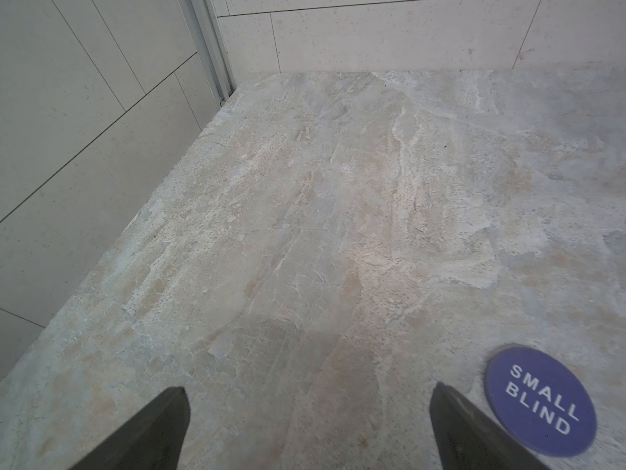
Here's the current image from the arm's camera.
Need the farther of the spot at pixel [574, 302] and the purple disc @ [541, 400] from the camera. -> spot at pixel [574, 302]
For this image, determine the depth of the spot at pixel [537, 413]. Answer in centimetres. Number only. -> 12.8
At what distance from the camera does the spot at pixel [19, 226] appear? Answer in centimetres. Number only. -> 22.1
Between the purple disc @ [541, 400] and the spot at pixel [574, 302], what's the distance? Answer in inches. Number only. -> 2.5
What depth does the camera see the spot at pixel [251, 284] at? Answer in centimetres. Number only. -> 19.4
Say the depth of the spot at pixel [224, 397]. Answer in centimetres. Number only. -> 15.1
